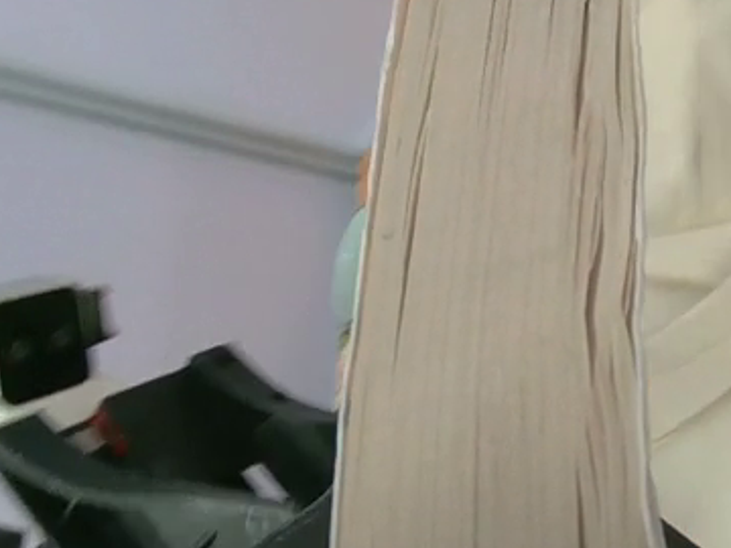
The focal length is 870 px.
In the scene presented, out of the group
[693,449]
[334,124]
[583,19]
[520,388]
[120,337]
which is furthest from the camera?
[334,124]

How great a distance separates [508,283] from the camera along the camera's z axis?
0.272 ft

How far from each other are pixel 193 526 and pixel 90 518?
0.05 meters

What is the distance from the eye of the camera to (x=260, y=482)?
1.199 ft

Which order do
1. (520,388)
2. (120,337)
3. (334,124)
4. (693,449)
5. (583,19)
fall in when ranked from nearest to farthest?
(520,388)
(583,19)
(693,449)
(120,337)
(334,124)

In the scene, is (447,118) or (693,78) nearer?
(447,118)

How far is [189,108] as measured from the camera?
3.424ft

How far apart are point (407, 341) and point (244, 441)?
0.903ft

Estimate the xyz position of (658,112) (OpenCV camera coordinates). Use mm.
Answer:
(138, -76, 401)

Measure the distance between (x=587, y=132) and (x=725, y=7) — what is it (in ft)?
1.08

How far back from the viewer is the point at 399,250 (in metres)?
0.09

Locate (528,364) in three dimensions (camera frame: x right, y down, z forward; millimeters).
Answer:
(15, 8, 79)

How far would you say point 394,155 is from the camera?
9.3cm

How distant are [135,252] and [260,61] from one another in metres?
0.24

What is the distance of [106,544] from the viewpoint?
0.955 feet

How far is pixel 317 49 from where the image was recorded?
0.93m

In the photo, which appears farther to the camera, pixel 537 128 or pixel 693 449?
pixel 693 449

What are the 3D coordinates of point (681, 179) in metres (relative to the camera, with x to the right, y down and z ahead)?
(0.143, -0.043, 0.385)

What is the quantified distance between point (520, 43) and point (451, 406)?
44mm

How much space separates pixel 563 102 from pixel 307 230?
0.97 m

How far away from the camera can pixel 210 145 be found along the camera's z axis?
1.06m

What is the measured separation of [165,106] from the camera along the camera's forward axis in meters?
1.04

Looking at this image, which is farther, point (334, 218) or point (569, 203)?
point (334, 218)
